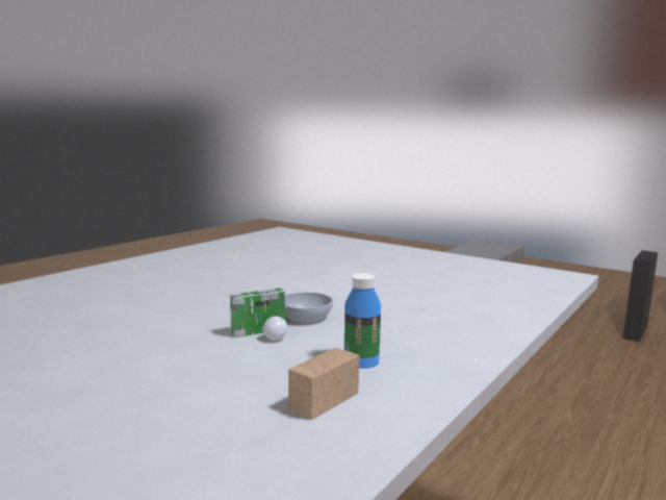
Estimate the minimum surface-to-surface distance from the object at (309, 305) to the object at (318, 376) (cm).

21 cm

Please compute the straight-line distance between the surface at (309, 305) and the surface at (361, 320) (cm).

25 cm

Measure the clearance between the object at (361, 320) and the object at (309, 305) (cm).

12 cm

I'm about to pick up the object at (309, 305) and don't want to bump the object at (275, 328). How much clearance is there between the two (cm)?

4 cm

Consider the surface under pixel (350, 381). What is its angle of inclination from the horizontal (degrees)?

90 degrees

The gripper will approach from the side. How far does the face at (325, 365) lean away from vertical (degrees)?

88 degrees

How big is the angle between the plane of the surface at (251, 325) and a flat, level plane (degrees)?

90 degrees

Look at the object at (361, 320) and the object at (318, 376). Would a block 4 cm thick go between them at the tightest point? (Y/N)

Y

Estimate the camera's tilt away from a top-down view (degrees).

77 degrees

